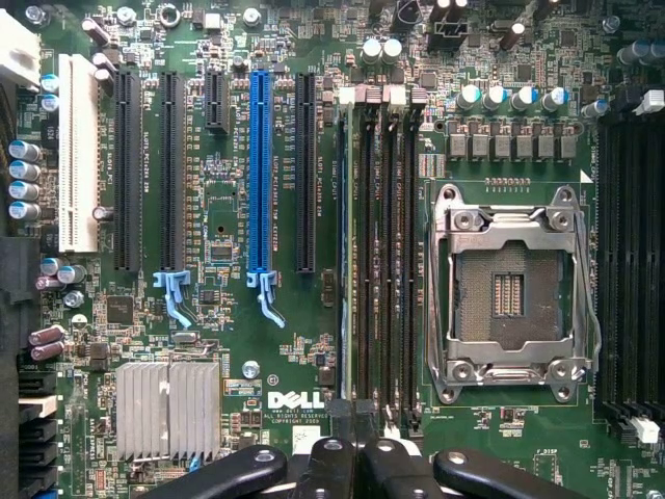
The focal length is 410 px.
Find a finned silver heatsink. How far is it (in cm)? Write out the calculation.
Position in the image: (167, 415)
Edges: (116, 410), (219, 410)
Size in the image = 219 - 116 = 103 px
True size ~ 4.4 cm
Depth = focal length * true size / size in the image = 410 * 4.4 / 103 = 17.5 cm
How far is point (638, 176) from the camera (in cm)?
19.2
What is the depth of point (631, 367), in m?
0.19
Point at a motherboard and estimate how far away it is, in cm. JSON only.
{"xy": [285, 213], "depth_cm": 19.2}
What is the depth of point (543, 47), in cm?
19.4
